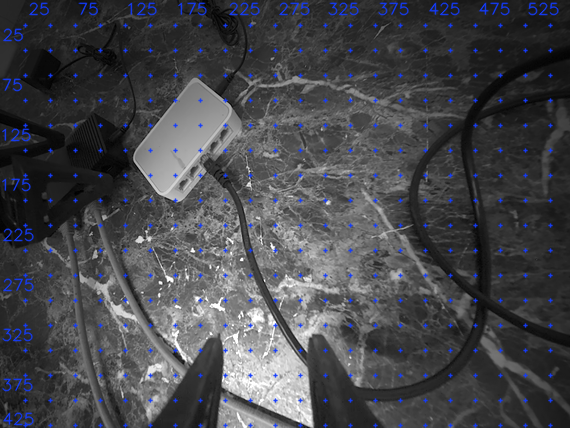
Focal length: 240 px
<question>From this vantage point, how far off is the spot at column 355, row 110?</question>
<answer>20.8 cm</answer>
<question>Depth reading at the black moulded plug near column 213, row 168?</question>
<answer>21.4 cm</answer>
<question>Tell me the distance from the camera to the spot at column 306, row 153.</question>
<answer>21.1 cm</answer>
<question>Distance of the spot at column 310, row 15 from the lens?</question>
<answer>24.4 cm</answer>
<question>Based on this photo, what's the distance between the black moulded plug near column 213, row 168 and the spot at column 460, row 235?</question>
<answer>19.4 cm</answer>
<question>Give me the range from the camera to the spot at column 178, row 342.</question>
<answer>20.4 cm</answer>
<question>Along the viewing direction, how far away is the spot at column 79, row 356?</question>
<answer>22.7 cm</answer>
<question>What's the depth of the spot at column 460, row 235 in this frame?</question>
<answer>17.0 cm</answer>
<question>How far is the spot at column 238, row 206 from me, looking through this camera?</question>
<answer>19.6 cm</answer>
